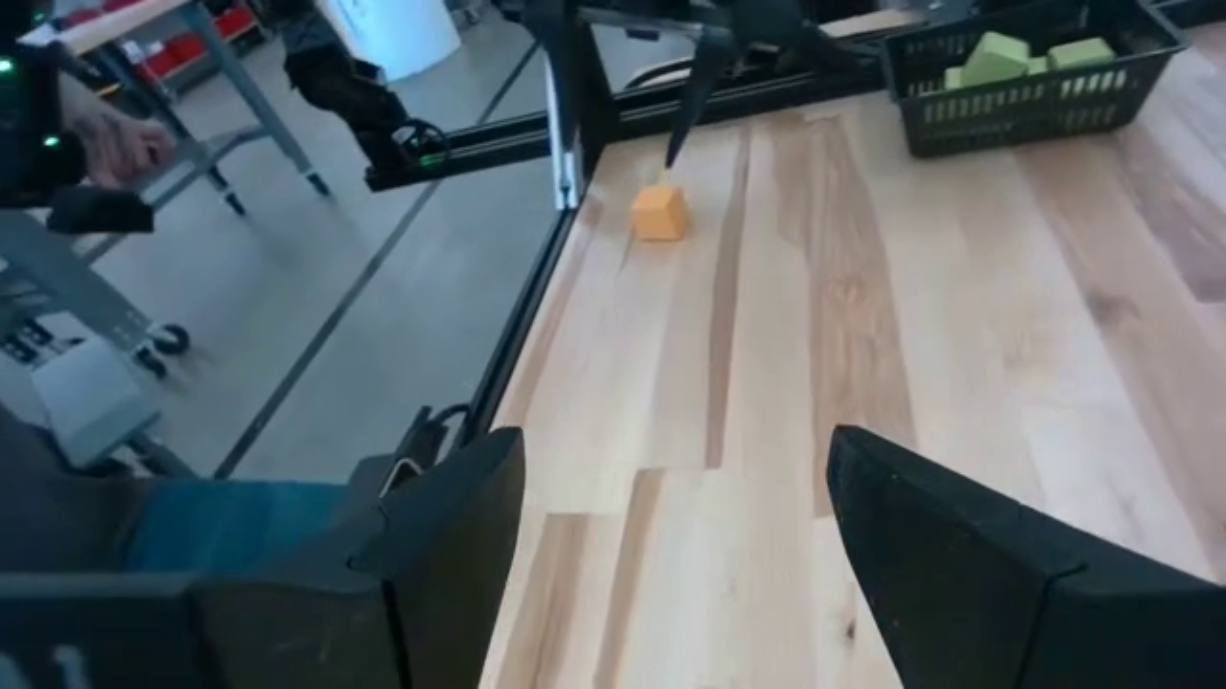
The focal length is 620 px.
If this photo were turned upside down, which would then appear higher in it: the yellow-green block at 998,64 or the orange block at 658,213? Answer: The orange block
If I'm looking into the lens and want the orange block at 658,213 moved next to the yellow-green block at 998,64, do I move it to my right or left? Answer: Left
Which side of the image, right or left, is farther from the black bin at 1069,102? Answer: Left
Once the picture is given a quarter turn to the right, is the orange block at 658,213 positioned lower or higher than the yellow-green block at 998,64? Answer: Higher
